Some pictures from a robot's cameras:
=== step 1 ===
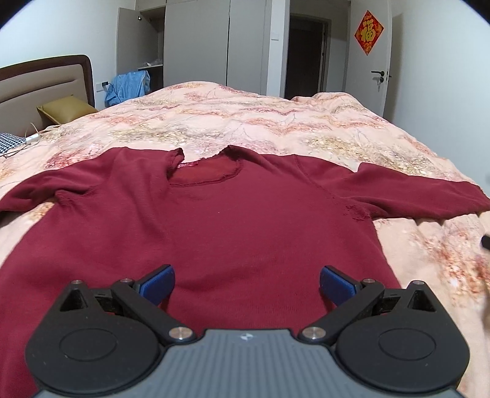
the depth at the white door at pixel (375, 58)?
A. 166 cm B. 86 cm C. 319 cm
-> A
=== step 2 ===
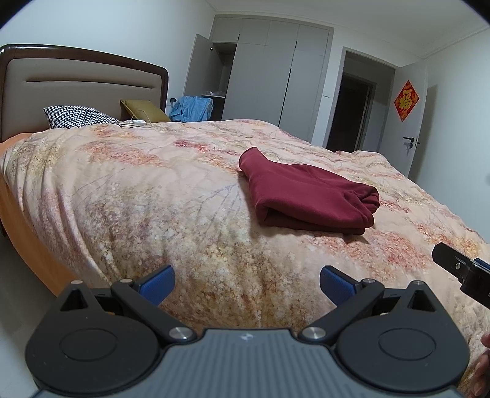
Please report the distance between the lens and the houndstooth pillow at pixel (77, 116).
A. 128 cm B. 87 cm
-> B
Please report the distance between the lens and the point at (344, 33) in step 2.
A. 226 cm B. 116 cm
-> A
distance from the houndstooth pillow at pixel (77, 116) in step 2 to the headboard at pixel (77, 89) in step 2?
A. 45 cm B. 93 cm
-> A
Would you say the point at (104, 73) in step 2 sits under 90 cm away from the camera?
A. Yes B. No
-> B
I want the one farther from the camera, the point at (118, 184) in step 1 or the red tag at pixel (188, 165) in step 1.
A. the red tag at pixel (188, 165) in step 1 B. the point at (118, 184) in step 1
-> A
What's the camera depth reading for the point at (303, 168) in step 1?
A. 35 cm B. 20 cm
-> A
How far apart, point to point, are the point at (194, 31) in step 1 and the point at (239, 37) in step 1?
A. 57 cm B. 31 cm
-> A
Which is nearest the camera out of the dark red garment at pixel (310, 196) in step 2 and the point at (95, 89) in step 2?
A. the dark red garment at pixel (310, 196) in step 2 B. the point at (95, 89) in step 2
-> A
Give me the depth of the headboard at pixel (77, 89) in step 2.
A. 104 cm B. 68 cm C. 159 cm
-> A
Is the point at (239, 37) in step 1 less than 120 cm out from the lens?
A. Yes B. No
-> B
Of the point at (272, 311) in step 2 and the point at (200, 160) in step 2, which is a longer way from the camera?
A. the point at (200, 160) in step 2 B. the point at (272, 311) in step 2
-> A
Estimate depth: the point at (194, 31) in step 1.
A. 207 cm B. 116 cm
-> A
